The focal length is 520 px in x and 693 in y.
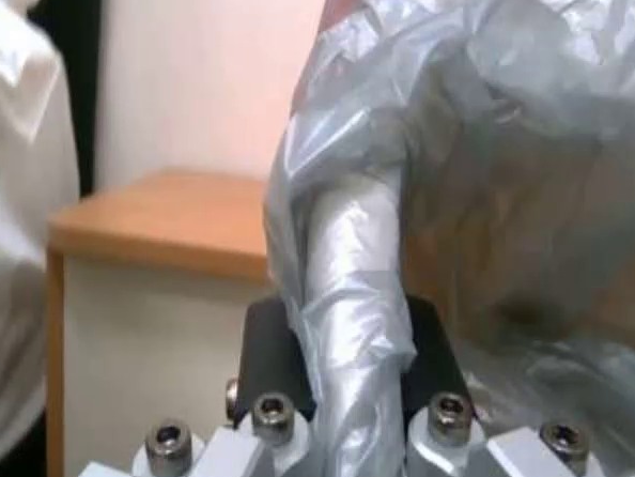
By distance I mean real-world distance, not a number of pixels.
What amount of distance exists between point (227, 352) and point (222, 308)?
0.022 meters

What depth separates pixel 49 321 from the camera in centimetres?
32.9

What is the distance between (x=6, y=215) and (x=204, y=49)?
30.3 cm

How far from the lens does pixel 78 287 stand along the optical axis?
322 mm

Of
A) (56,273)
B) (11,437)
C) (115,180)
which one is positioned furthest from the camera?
(115,180)

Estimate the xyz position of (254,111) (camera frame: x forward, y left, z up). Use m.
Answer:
(0.632, 0.077, 0.114)

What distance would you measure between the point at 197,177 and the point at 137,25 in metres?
0.160

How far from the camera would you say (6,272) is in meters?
0.368

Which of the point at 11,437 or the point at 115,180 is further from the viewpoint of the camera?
the point at 115,180

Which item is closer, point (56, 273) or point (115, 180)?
point (56, 273)

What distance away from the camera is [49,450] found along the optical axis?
0.342 m

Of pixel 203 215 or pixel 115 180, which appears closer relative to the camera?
pixel 203 215

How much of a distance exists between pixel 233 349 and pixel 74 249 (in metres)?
0.109

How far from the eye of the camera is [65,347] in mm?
329

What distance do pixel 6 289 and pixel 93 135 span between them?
283 mm

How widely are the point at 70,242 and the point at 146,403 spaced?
0.093m

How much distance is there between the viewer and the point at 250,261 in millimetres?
310

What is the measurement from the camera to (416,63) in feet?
0.326

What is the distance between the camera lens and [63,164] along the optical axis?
0.502 meters

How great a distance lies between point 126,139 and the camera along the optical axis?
63.1 cm

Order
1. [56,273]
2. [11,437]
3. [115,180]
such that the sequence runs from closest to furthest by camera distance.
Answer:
1. [56,273]
2. [11,437]
3. [115,180]

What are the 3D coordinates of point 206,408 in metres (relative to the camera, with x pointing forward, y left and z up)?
(0.335, 0.073, -0.084)

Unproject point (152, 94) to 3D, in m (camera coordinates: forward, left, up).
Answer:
(0.624, 0.200, 0.130)
